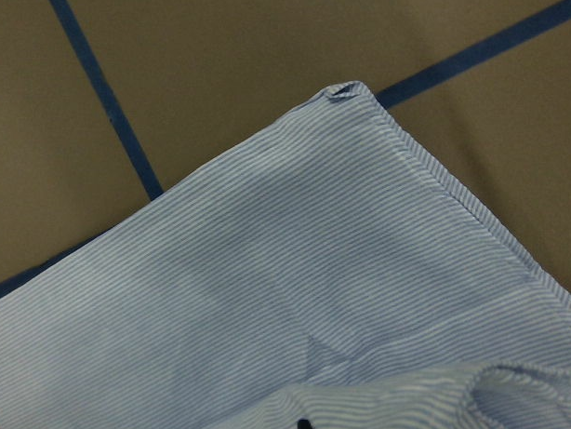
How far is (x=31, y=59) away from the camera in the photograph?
9.74 inches

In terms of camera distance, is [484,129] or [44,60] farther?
[44,60]

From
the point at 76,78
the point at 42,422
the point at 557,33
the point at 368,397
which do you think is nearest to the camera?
the point at 368,397

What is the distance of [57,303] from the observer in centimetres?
26.4

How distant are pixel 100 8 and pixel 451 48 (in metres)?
0.187

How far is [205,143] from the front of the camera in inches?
9.25

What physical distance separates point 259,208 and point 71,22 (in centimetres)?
15.0

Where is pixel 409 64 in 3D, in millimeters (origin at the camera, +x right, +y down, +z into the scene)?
(62, -74, 213)

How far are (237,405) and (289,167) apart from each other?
139mm

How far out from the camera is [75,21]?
0.787ft

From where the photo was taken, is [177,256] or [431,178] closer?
[431,178]

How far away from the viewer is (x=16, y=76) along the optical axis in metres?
0.250

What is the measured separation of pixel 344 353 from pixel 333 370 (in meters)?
0.012

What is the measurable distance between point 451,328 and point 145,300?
6.67 inches

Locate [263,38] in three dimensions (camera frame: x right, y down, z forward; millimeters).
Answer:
(-11, -92, 224)

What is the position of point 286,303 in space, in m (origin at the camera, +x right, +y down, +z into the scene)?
(0.001, 0.049, 0.236)

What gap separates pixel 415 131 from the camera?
216 mm

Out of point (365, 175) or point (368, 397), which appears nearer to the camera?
point (368, 397)

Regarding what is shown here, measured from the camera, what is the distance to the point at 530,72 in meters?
0.204

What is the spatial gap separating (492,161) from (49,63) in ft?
0.811

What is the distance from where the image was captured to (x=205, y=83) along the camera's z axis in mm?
232

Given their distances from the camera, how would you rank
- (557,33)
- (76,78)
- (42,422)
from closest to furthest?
(557,33), (76,78), (42,422)

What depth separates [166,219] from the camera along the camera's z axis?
24.1 centimetres
